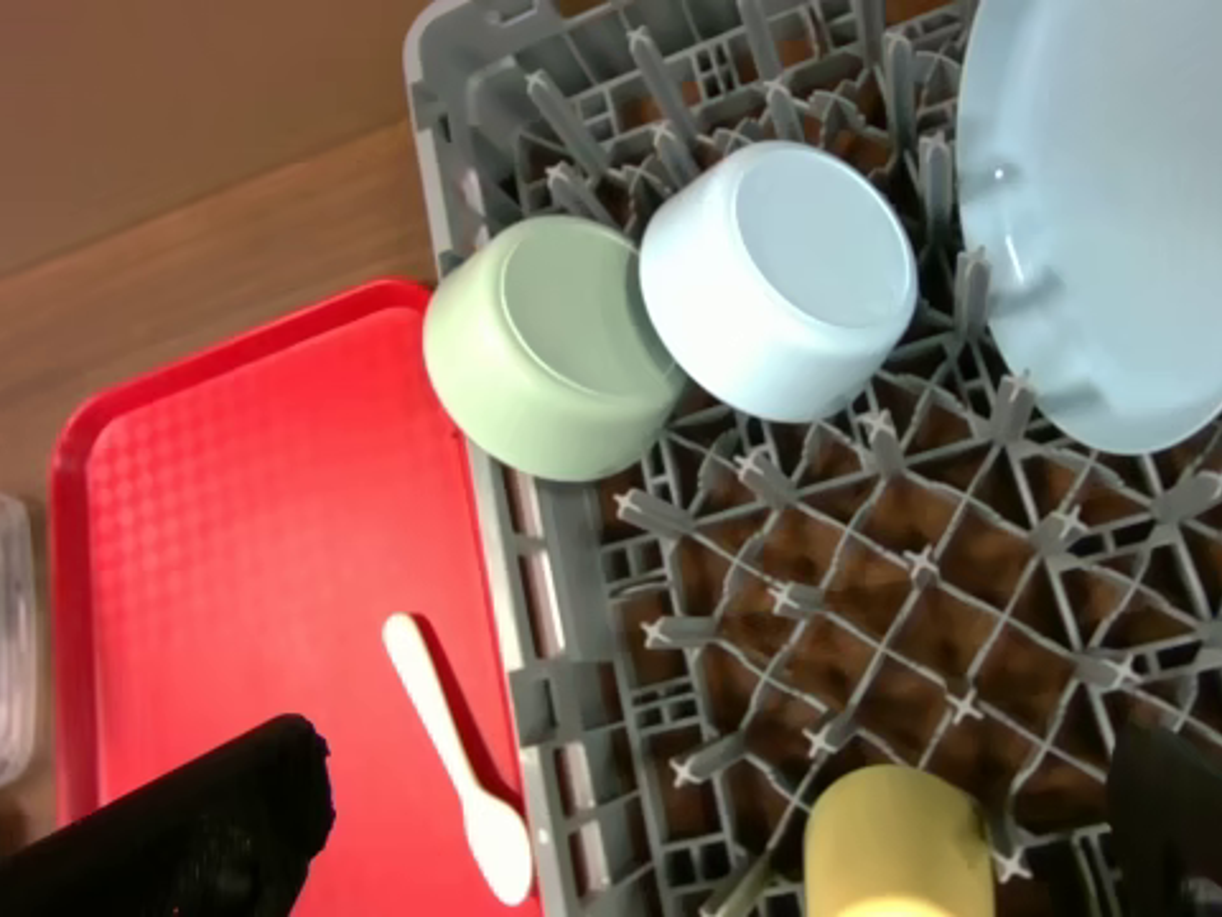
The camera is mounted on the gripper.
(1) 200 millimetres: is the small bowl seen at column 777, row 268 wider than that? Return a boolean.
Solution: false
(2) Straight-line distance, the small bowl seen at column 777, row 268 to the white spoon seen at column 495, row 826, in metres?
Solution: around 0.298 metres
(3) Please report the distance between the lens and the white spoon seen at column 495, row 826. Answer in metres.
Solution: around 0.402 metres
